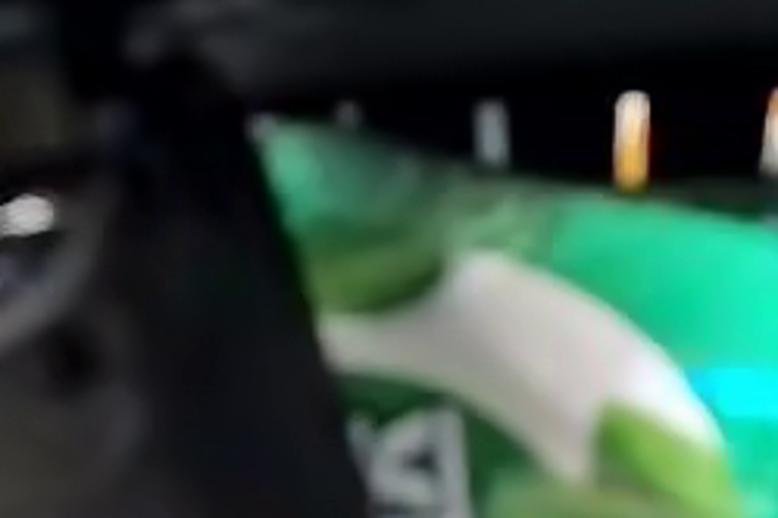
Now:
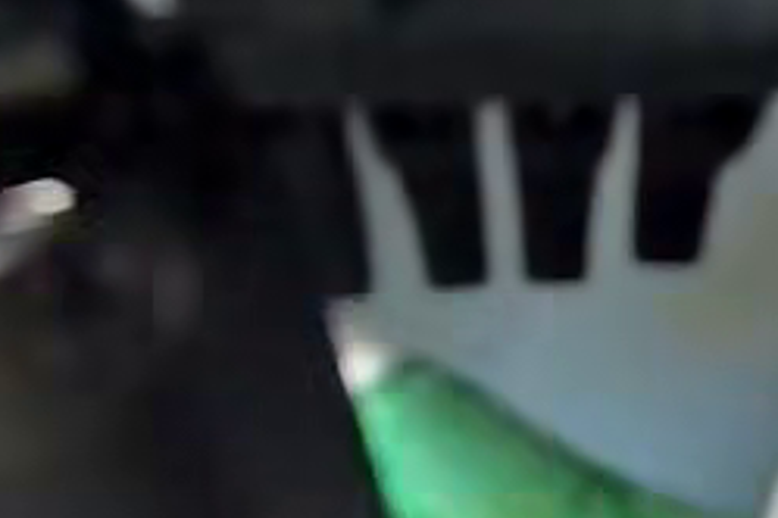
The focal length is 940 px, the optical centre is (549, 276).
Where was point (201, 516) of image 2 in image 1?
on the gripper
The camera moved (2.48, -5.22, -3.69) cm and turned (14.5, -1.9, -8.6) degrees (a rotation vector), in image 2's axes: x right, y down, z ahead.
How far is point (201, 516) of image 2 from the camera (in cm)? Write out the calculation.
In image 1: it moves with the camera, so can't triangulate
Depth ~ 6.1 cm
